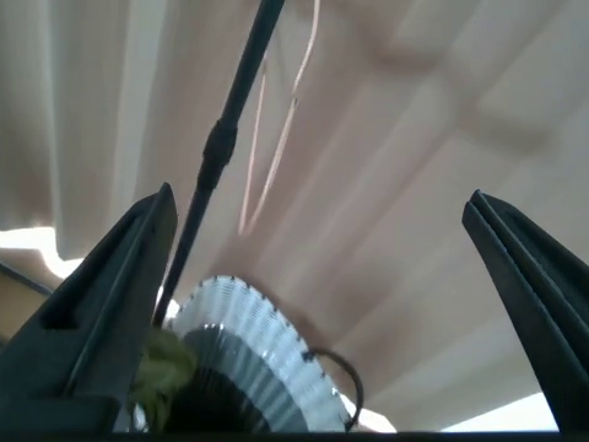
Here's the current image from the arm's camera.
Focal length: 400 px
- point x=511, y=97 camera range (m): 0.579
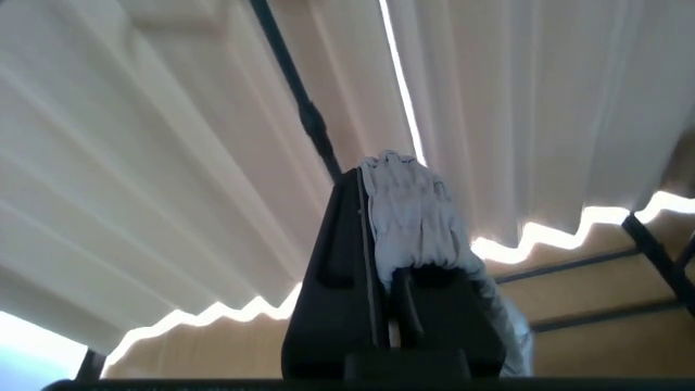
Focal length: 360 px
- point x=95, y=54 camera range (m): 0.640
